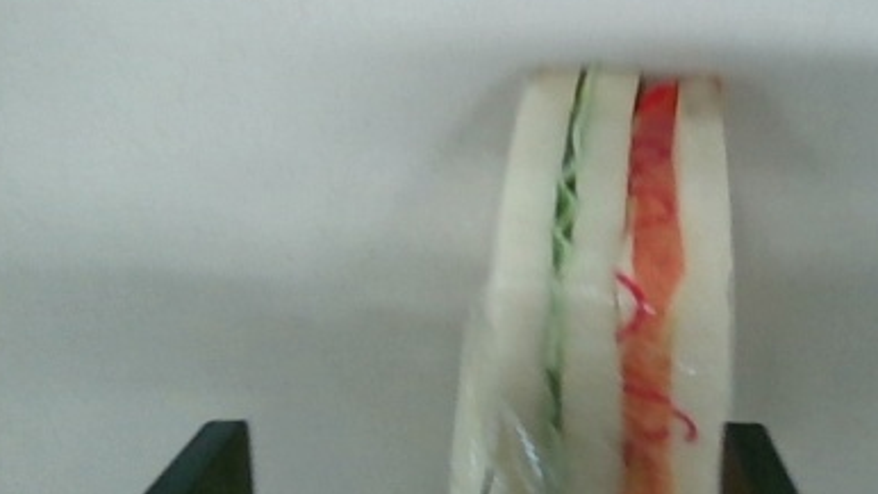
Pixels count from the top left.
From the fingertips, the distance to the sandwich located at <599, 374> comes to 0.024 metres.
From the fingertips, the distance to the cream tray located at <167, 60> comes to 0.131 metres.
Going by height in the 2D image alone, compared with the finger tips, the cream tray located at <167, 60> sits higher.
